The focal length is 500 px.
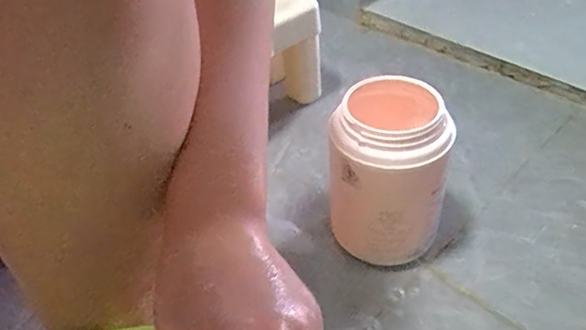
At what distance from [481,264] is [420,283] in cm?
7.3

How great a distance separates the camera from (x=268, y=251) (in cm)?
26.8

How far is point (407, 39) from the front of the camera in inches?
35.67

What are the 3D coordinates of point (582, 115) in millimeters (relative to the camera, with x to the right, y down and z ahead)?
(419, -72, 726)

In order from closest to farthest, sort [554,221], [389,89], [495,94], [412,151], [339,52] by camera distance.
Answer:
[412,151] → [389,89] → [554,221] → [495,94] → [339,52]

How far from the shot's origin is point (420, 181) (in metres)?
0.48

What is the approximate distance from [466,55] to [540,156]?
249 millimetres

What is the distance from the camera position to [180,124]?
257 millimetres

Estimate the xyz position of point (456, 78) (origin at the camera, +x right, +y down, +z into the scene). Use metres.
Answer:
(0.267, -0.142, 0.821)

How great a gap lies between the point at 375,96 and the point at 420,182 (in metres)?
0.10

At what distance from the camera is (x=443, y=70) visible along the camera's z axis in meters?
0.84

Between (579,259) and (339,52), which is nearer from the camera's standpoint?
(579,259)

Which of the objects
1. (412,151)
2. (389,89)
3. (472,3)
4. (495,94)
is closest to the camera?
(412,151)

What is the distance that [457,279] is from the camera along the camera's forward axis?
0.56 meters

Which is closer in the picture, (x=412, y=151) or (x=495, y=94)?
(x=412, y=151)

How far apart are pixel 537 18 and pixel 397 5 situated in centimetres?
28.6

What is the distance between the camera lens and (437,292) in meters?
0.55

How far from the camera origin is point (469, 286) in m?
0.55

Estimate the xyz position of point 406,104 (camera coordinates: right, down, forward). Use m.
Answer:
(0.117, -0.062, 0.517)

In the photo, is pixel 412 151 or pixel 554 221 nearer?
pixel 412 151

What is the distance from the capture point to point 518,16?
3.459 ft

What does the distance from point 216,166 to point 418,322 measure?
351mm
